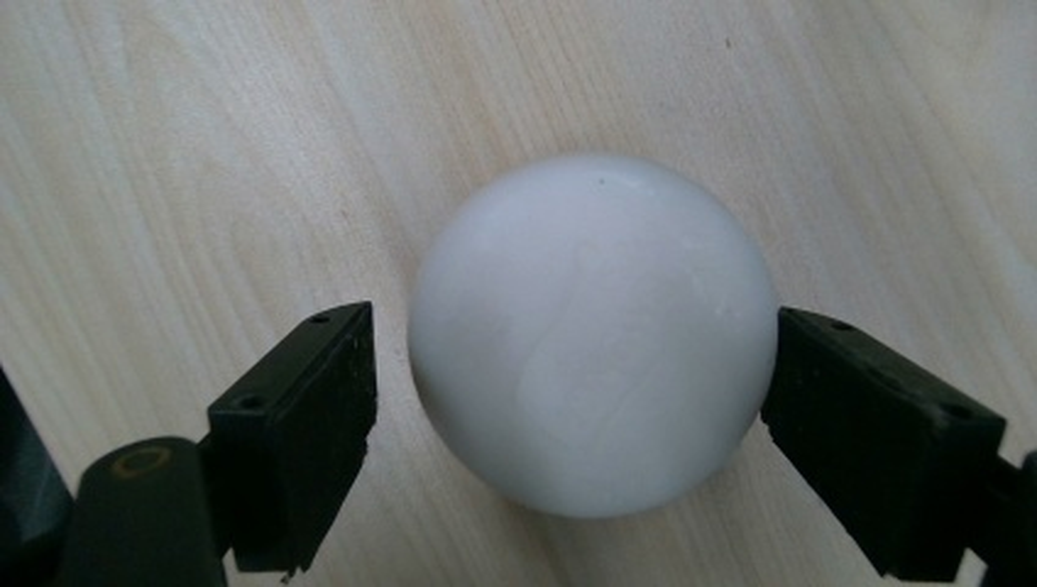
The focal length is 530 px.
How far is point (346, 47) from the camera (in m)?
0.120
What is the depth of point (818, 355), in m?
0.079
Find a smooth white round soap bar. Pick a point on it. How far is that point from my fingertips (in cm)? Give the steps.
Where the fingertips would meet: at (559, 324), depth ~ 11.2 cm
Smooth white round soap bar: at (593, 336), depth ~ 9.0 cm
Ahead = object depth - fingertip depth = 9.0 - 11.2 = -2.2 cm
Right of the fingertips ~ 0.4 cm
Down from the fingertips ~ 0.1 cm
Straight-line distance = sqrt(ahead**2 + right**2 + down**2) = sqrt((-2.2)**2 + 0.4**2 + 0.1**2) = 2.2 cm
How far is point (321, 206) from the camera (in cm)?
12.4
